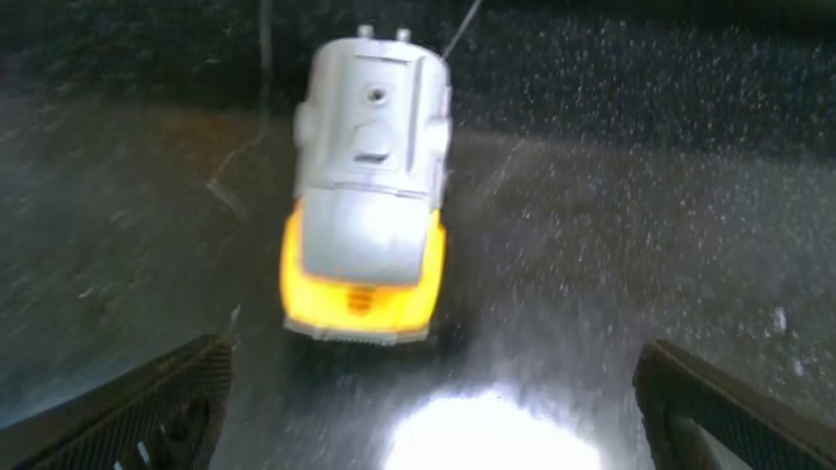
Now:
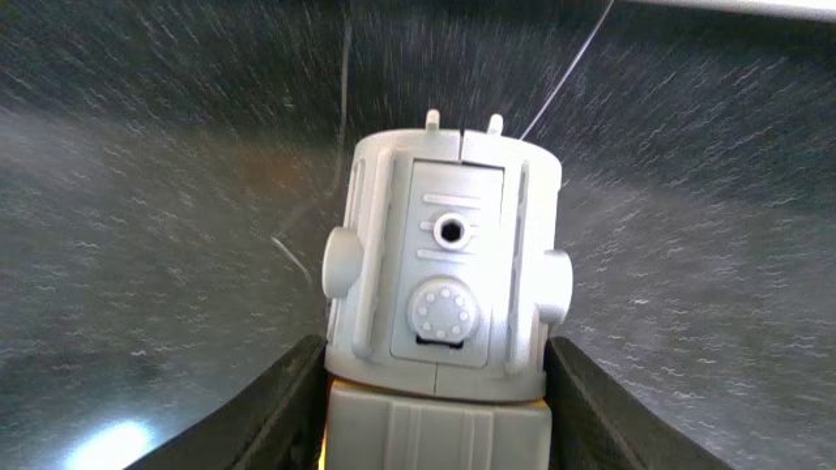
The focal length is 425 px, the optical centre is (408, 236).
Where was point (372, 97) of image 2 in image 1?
[292, 53]
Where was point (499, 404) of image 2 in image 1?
moved
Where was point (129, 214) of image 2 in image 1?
[62, 169]
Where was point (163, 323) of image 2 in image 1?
[108, 265]
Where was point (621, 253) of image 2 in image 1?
[510, 178]
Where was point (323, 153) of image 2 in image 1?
[248, 109]
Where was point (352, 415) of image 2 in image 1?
moved
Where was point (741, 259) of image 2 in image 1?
[604, 177]
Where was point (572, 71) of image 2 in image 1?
[467, 25]
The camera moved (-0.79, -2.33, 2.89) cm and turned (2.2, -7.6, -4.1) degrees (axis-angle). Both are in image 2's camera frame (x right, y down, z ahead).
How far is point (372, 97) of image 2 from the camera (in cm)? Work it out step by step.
In image 1: (292, 53)
Lens distortion: small
Corrected for the turn = (292, 53) rotated by (-2.2, 7.6, 4.1) degrees = (364, 71)
Disparity in y = 71 − 97 = -26 px
Pixels from centre = 71 − 236 = -165 px
Depth = (focal length × move down − pixels from centre × move ahead) / disparity = (425 × (-2.33) − (-165) × 2.89) / (-26) = (-990.25 − (-476.85)) / (-26) = -513.4 / (-26) = 19.7 cm
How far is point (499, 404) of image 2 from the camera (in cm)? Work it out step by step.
In image 1: it moved, so can't triangulate
Depth ≈ 7.7 cm
